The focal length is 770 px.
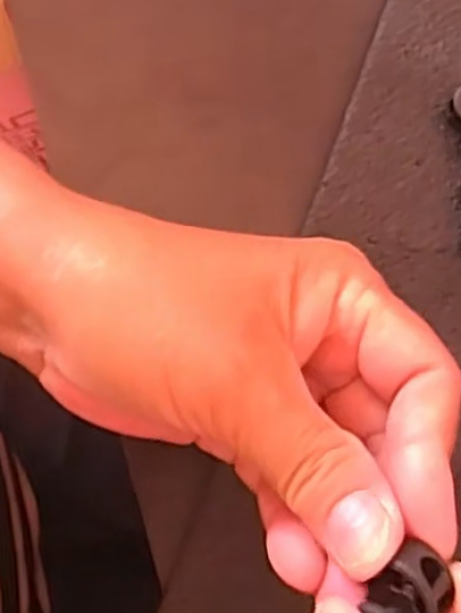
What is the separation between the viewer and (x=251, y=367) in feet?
0.610

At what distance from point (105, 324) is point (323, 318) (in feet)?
0.180

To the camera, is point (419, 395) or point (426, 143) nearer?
point (419, 395)

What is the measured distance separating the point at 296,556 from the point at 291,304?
6.0cm

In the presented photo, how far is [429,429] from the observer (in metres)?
0.182

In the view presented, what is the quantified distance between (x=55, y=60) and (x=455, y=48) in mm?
160

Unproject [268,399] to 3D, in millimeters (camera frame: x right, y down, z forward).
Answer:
(9, 21, 186)

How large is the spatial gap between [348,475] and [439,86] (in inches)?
6.83

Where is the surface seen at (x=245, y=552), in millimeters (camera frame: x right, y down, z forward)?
(6, 80, 271)

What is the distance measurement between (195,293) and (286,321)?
0.079ft

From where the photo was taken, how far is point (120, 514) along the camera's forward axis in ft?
1.458

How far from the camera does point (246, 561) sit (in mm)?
270

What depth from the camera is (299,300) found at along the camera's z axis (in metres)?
0.196

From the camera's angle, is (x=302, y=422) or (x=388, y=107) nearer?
(x=302, y=422)

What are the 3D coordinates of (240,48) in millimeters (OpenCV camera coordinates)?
(4, -103, 297)

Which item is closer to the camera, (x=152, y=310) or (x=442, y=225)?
(x=152, y=310)

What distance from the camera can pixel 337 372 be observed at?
0.210 metres

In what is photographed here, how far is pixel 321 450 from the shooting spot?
0.185 metres

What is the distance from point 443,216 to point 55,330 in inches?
6.31

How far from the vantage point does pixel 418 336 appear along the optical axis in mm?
195

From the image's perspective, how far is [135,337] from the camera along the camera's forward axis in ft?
0.607
